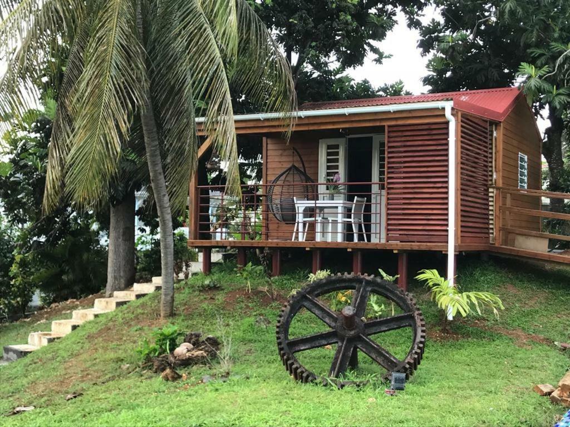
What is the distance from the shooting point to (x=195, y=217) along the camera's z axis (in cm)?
1210

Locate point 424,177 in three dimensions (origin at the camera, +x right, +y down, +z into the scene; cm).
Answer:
(238, -61, 1012)

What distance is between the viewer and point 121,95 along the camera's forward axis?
766cm

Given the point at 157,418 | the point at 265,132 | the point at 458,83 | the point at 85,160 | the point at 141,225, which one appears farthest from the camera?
the point at 141,225

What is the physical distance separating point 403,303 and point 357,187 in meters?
5.83

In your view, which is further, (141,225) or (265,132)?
(141,225)

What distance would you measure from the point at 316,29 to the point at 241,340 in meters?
9.23

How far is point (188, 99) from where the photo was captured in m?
8.94

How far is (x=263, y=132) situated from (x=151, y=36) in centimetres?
318

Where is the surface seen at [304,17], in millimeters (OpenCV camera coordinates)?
(490, -4866, 14727)

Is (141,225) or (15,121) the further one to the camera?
(141,225)

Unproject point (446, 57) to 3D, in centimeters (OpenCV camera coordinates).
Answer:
(435, -422, 1605)

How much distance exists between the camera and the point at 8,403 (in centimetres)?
757

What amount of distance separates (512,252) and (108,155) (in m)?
7.03

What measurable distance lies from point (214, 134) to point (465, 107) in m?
4.34

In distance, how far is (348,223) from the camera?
1152cm

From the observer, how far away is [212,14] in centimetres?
861

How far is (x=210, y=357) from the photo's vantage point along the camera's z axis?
7918 millimetres

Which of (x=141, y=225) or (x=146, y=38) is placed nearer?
(x=146, y=38)

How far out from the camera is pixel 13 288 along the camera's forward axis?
51.9 feet

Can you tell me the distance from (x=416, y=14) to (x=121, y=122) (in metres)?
12.5

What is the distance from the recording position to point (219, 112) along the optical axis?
28.0ft

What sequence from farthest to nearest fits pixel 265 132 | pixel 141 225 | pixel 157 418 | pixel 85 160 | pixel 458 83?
pixel 141 225 → pixel 458 83 → pixel 265 132 → pixel 85 160 → pixel 157 418
